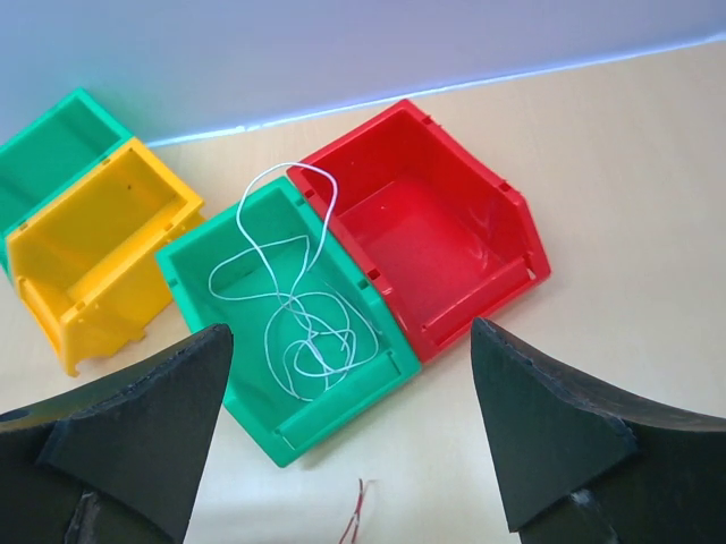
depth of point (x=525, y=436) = 0.099 m
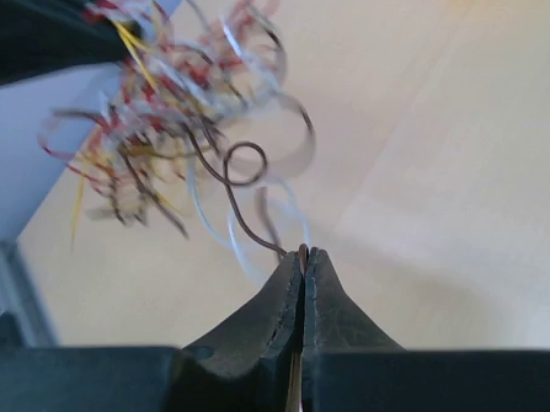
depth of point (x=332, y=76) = 0.399 m
